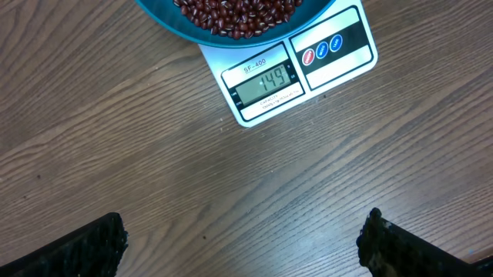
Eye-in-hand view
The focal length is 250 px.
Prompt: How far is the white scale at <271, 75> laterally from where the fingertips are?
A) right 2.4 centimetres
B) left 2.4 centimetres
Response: A

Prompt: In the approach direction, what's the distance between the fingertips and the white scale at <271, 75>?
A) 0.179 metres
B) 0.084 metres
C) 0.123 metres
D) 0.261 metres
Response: A

